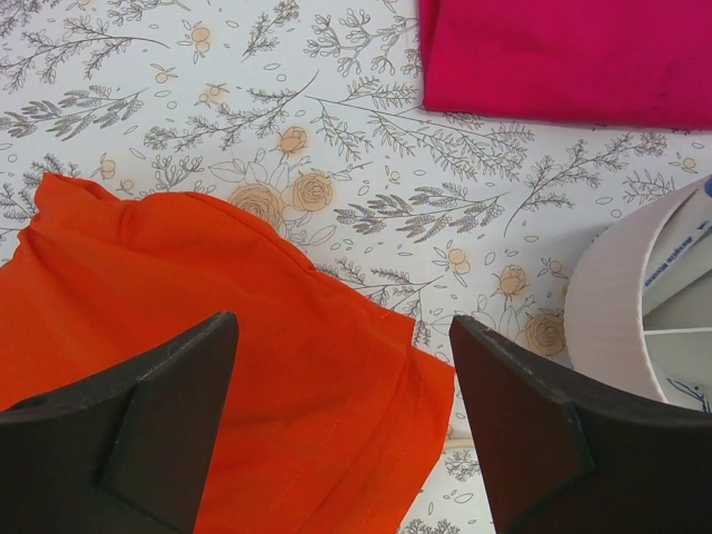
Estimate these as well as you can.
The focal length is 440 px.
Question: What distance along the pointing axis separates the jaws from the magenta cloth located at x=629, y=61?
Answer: About 20.3 centimeters

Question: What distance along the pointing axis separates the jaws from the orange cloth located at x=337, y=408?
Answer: About 0.8 centimeters

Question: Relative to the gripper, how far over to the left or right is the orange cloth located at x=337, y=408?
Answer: Left: 0.4 centimeters

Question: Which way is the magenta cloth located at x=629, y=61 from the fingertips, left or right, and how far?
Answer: Right: 18.3 centimeters

